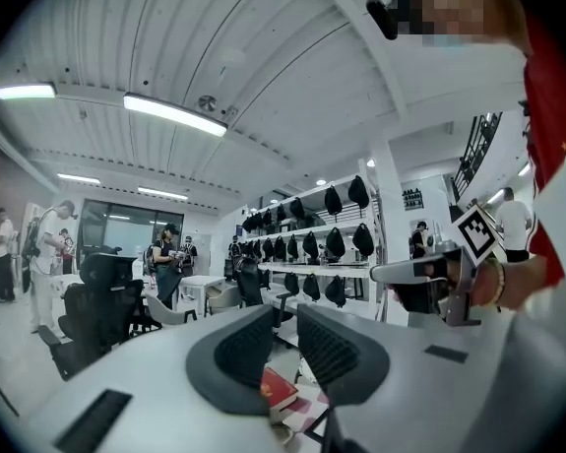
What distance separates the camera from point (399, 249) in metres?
1.25

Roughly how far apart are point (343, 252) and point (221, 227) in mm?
4366

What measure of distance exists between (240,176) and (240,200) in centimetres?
101.1

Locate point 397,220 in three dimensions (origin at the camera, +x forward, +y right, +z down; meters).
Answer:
(1.307, 1.173, -0.076)

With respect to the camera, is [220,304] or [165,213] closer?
[220,304]

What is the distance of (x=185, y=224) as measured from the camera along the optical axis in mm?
4040

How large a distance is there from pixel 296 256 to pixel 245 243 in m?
1.09

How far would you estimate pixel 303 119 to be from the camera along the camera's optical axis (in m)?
1.75

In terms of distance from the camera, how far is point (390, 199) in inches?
54.11

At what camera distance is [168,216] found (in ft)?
13.08

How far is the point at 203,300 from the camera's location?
1.70m

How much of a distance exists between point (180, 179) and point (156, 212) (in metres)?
1.80

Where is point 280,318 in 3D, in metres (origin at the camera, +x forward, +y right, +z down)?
(1.450, -0.032, 1.004)

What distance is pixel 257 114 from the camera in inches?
65.42

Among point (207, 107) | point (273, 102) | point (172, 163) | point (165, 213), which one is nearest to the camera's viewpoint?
point (207, 107)

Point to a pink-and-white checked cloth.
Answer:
(310, 416)

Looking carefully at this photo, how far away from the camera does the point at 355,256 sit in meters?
2.71
